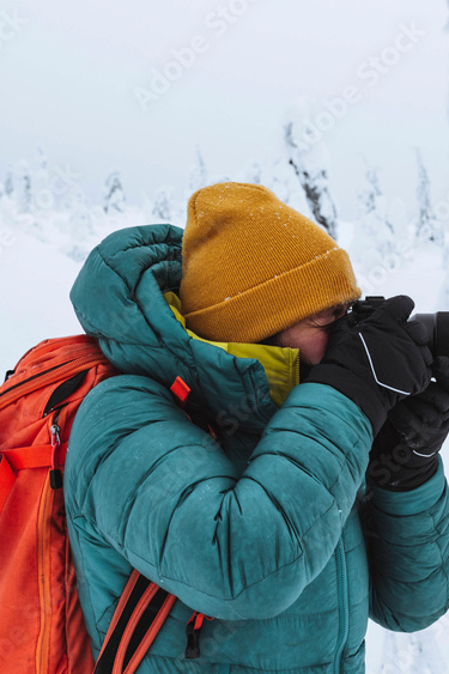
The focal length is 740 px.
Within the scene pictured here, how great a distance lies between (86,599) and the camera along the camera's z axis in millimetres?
1580

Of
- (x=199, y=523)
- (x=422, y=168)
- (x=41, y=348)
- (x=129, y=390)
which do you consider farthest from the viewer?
(x=422, y=168)

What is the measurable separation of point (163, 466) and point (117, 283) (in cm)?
43

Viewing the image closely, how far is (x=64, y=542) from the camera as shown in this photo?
1.58m

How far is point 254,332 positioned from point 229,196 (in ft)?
1.09

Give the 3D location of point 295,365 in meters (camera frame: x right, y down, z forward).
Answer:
(0.15, 0.06, 1.61)

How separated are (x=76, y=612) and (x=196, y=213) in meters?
0.91

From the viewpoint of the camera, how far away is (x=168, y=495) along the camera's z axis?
4.23 ft

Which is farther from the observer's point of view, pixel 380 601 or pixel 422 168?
pixel 422 168

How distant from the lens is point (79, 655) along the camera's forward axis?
163 cm

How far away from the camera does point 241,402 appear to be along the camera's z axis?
5.02ft

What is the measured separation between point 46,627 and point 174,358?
24.1 inches

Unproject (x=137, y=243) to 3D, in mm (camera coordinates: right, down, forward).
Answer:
(-200, -216, 1702)

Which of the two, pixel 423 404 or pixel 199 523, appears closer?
pixel 199 523

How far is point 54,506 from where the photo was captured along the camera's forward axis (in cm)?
157

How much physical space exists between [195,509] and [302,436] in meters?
0.23

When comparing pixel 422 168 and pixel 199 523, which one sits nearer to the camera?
pixel 199 523

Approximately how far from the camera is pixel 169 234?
72.1 inches

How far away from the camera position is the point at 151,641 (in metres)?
1.50

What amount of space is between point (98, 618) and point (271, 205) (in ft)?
3.18

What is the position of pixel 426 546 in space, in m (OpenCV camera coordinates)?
(0.49, 0.51, 1.80)

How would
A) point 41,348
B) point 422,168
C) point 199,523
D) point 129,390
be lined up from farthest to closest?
point 422,168 > point 41,348 > point 129,390 > point 199,523

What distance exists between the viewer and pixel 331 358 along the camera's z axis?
4.96 ft
